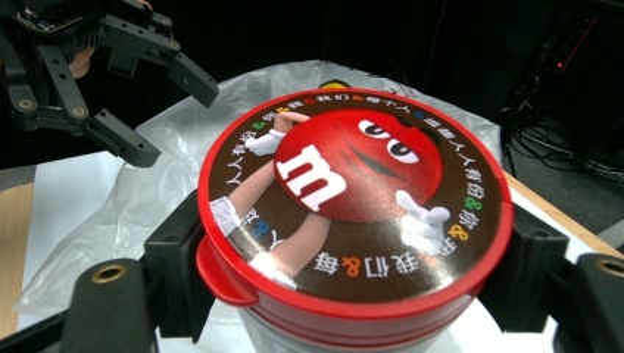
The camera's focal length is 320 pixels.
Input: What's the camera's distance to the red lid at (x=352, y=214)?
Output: 2.6 inches
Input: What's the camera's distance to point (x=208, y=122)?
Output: 13.6 inches
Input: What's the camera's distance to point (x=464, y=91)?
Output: 55.6 inches
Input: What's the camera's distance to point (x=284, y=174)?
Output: 2.9 inches
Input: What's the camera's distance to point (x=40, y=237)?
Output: 11.7 inches
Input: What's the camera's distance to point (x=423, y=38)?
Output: 51.5 inches
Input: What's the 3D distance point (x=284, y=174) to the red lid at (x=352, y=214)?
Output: 0.7 inches
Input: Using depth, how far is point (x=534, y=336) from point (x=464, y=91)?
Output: 53.1 inches
